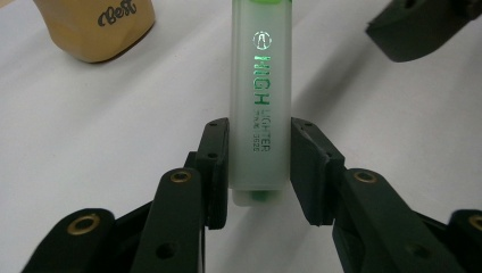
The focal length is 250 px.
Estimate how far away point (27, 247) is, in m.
0.13
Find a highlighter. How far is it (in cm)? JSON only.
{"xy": [259, 115], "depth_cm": 8.7}
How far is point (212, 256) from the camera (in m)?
0.12
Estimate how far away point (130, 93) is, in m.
0.18
